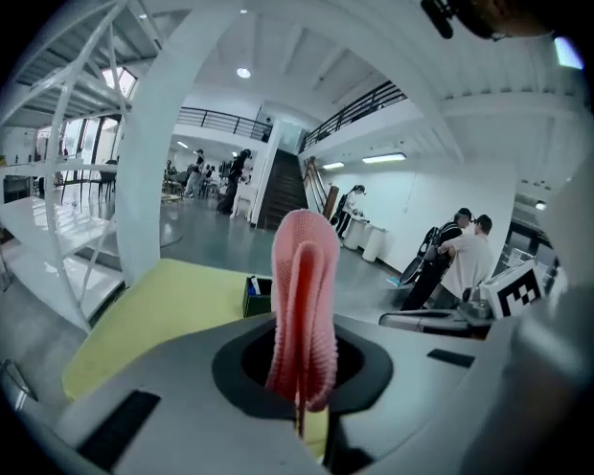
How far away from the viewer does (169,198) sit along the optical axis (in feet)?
3.780

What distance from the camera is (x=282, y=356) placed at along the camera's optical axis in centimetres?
7.0

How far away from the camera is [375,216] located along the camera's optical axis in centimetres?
324.0

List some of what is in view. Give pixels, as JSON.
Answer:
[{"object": "cloth", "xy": [305, 286]}]

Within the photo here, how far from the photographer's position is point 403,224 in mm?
2581

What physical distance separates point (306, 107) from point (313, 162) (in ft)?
8.390

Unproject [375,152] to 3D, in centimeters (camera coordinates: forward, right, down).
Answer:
(290.8, 184.5, -200.9)

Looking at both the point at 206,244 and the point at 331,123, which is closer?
the point at 206,244

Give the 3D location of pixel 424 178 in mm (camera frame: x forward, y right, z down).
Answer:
(2203, 2523, -1169)

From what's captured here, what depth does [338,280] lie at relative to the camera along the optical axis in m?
1.800

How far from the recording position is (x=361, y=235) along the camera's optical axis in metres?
3.337

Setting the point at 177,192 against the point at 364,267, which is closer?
the point at 364,267

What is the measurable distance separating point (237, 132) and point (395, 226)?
5875 millimetres

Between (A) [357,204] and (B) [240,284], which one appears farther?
(A) [357,204]

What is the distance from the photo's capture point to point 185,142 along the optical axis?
3893 mm

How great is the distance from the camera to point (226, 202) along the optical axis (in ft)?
10.056

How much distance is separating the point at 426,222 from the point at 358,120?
2.409 m

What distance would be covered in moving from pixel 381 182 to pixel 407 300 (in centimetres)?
269.3
